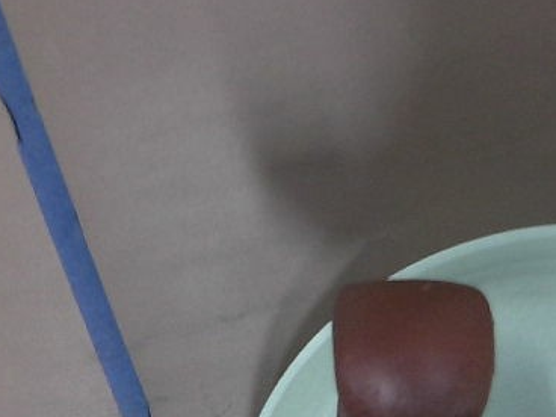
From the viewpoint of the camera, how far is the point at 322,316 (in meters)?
0.225

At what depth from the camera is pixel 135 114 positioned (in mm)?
216

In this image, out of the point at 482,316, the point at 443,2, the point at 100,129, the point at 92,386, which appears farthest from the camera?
the point at 92,386

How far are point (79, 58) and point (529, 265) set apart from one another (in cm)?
14.7

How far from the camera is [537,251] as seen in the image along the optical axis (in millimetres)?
196

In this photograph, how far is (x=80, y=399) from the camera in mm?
242

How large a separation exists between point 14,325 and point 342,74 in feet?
0.439

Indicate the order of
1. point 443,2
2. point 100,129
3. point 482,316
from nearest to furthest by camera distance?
point 482,316 → point 443,2 → point 100,129

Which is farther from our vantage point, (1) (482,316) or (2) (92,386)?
(2) (92,386)

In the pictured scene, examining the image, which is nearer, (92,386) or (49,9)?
(49,9)

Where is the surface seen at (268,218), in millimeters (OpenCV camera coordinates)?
(-3, 3, 219)

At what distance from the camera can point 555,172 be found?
20.5 cm

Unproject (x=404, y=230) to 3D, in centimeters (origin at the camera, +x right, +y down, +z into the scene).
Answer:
(3.9, 0.7, 21.5)

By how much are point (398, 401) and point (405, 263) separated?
0.089 m

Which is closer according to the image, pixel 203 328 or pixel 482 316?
pixel 482 316

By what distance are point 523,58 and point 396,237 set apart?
0.217 feet

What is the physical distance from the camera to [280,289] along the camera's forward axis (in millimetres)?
224

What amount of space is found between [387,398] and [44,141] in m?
0.140

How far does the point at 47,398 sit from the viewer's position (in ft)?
0.800

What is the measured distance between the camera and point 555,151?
0.203 m

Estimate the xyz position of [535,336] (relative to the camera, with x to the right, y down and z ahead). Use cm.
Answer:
(8.1, 4.0, 21.3)

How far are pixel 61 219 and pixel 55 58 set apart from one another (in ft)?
0.164

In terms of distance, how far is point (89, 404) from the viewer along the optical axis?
242 mm
